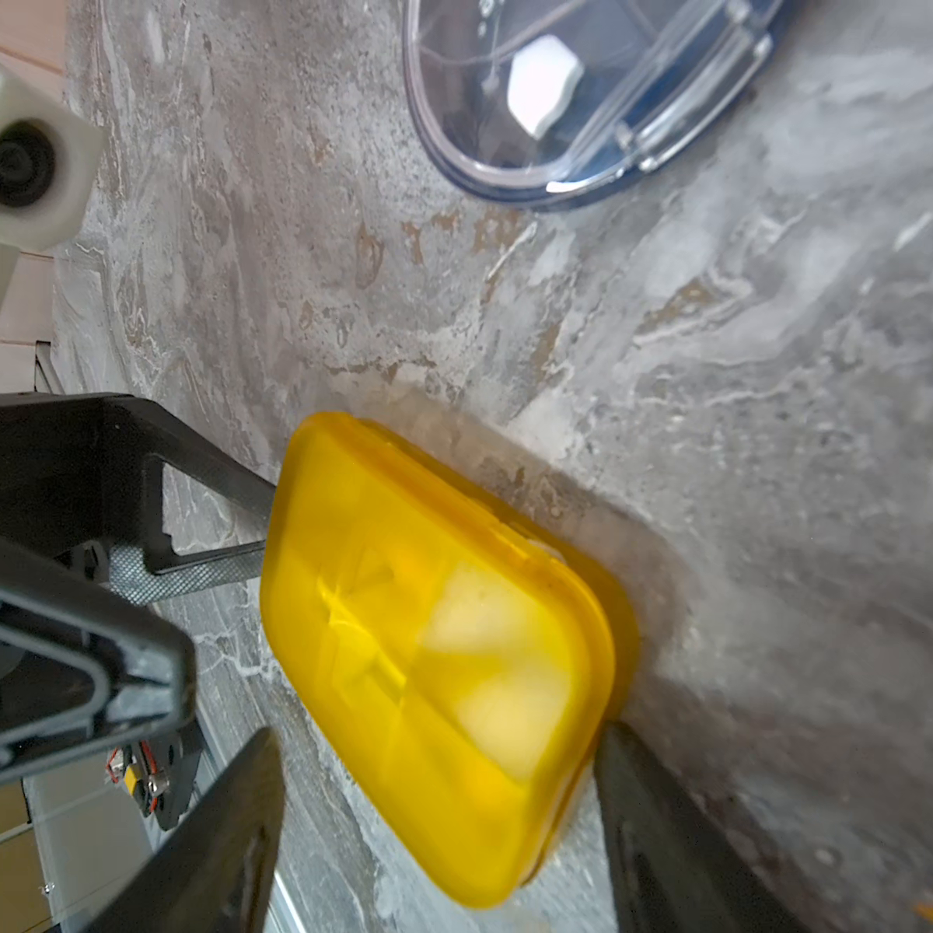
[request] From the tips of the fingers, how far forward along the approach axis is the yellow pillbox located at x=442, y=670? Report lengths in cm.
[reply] 1.1 cm
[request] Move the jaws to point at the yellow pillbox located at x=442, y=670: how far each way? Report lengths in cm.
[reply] 0.2 cm left; 0.9 cm up
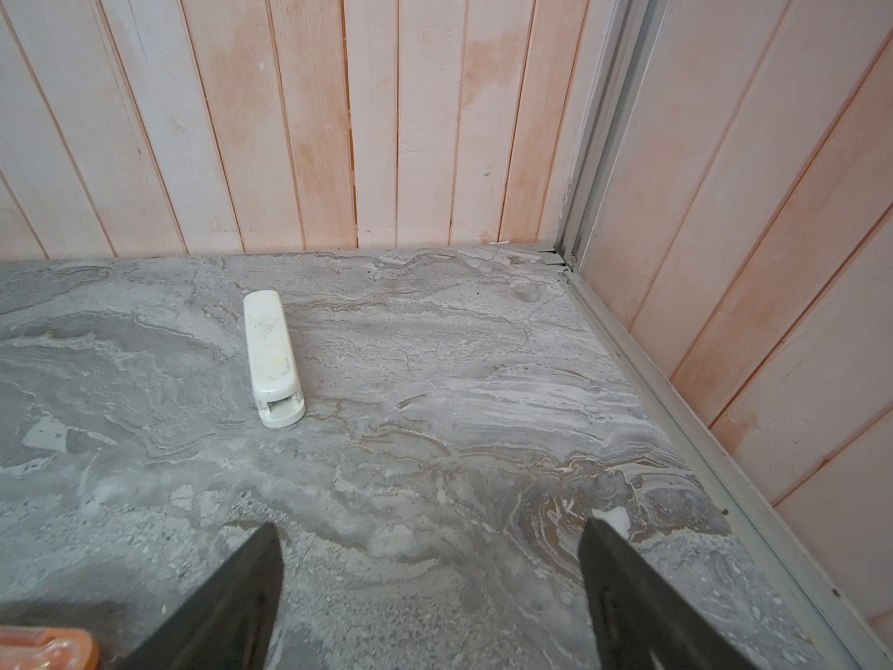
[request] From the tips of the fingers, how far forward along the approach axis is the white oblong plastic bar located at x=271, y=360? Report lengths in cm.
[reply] 15.8 cm
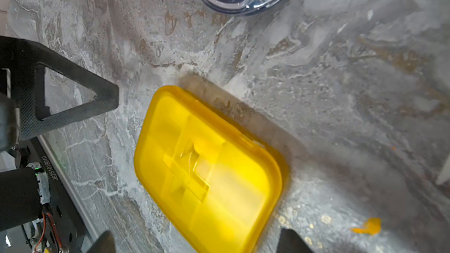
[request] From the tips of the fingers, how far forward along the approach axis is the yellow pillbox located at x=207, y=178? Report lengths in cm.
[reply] 5.1 cm
